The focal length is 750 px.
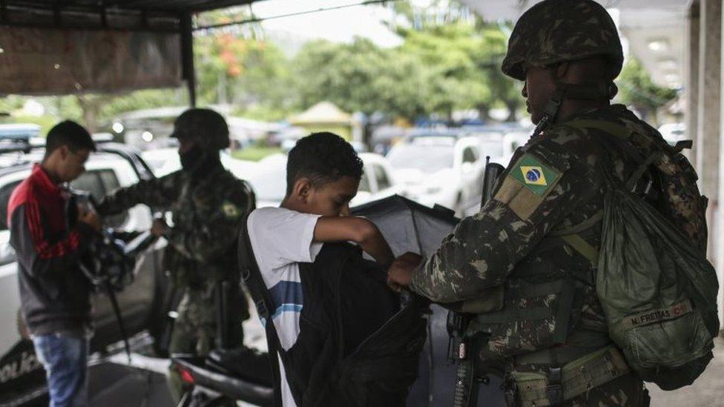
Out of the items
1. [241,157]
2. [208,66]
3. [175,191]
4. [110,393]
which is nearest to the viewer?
[175,191]

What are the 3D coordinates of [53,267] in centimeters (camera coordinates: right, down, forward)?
(-157, 33, 384)

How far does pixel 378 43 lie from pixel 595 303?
97.7 feet

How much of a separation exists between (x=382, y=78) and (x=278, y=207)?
29.3 m

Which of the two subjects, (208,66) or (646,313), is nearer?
(646,313)

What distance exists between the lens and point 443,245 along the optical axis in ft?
6.87

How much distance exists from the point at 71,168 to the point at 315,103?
33660mm

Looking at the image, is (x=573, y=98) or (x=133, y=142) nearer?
(x=573, y=98)

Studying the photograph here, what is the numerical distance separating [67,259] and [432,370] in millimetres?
2181

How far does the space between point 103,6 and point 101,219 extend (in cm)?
150

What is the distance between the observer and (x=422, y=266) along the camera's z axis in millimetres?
2139

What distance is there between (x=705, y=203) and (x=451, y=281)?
2.82 feet

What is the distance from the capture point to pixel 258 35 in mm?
7215

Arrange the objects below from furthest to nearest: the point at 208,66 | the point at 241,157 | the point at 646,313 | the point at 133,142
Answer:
the point at 241,157 → the point at 208,66 → the point at 133,142 → the point at 646,313

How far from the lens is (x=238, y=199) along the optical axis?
4.09 metres

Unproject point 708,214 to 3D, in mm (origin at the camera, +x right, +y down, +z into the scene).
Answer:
(3754, 121, 8188)

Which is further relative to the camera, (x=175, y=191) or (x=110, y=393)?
(x=110, y=393)

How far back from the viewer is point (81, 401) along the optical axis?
3986mm

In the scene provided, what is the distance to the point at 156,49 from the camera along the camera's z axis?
5.37 meters

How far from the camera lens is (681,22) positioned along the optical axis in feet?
35.4

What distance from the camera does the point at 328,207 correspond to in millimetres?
2285

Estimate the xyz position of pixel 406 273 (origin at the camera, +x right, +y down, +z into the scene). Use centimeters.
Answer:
(13, 20, 218)

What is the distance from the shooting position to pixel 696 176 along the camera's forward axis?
2.27m
